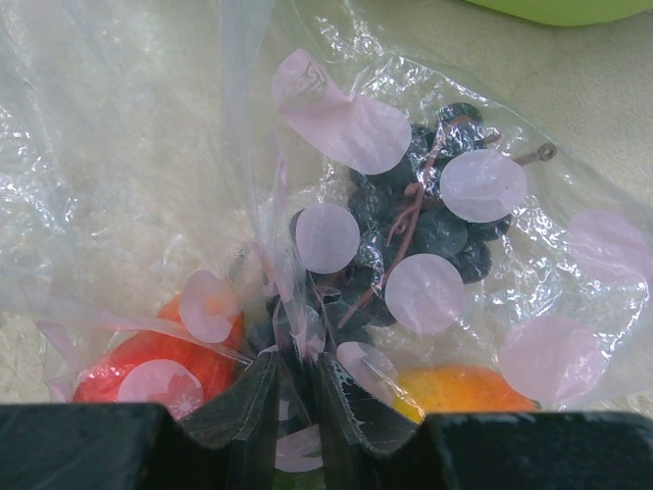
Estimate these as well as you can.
### What's the distance to the point at (461, 141) from the camera position?
[1] 0.154 metres
[2] 0.085 metres
[1]

### Which is closest to the camera between the point at (439, 272) and the zip-top bag at (67, 153)?
[1] the point at (439, 272)
[2] the zip-top bag at (67, 153)
[1]

### What margin of depth does the point at (624, 146) have over the point at (446, 358)?
[1] 0.060 metres
[2] 0.041 metres
[3] 0.086 metres
[1]

